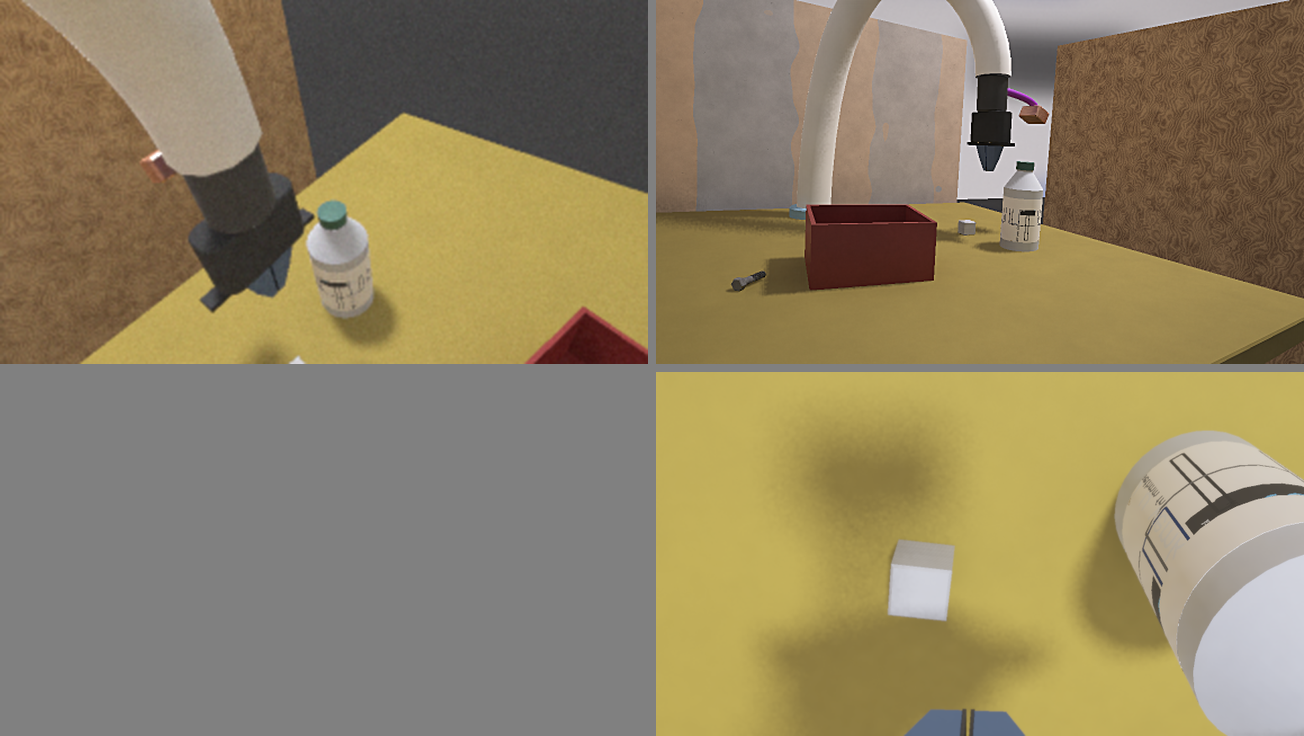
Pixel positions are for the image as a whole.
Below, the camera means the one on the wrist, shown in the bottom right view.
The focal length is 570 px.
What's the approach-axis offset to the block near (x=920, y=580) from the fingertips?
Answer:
Roughly 0.096 m.
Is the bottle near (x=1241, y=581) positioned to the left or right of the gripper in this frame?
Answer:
Right.
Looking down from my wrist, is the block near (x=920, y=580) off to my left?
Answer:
Yep.
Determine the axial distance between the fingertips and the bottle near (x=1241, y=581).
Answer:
Roughly 0.023 m.
